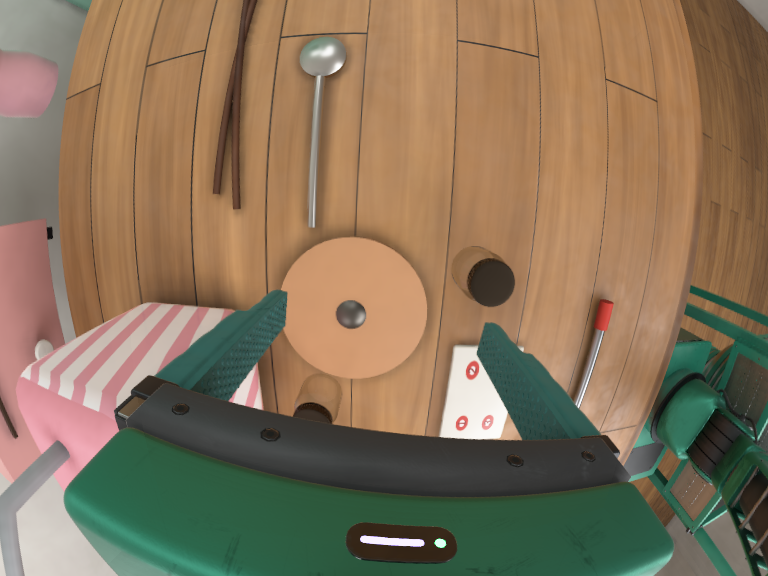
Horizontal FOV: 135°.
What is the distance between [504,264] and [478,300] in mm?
44

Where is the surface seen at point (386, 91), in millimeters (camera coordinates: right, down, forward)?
(3, -228, 330)

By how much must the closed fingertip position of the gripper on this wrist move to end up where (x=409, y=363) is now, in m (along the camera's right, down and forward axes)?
(0.033, 0.075, 0.209)

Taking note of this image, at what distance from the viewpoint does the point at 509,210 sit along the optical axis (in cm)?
36.5

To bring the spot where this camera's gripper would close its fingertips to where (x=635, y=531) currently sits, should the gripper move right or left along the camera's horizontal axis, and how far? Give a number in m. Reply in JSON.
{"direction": "right", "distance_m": 0.054}

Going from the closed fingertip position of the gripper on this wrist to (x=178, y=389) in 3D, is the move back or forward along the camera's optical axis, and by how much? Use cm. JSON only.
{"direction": "back", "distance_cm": 13.6}

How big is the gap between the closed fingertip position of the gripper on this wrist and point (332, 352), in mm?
206

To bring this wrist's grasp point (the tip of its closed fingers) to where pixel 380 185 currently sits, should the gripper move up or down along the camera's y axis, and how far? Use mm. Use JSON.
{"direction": "up", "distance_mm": 141}

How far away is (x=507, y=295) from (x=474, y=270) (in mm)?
44

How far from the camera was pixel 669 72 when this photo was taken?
295mm

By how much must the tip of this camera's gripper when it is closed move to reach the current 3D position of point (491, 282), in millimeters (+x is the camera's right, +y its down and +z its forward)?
(104, -29, 99)

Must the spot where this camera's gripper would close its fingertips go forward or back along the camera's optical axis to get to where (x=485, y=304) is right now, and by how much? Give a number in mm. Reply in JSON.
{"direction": "forward", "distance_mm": 104}

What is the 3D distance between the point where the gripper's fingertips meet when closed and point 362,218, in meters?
0.195

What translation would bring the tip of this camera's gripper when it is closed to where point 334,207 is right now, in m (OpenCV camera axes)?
(-0.058, -0.117, 0.159)

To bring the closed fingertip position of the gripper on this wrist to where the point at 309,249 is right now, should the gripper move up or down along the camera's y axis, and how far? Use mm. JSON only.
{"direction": "up", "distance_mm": 69}

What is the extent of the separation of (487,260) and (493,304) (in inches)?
1.75

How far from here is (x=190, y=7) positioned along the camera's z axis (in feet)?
0.934

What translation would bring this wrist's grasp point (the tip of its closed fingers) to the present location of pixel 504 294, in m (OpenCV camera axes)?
(0.120, -0.017, 0.102)

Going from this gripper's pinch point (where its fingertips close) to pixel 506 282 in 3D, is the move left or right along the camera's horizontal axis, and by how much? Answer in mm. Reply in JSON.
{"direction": "right", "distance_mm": 120}

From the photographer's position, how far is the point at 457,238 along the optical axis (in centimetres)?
37.4
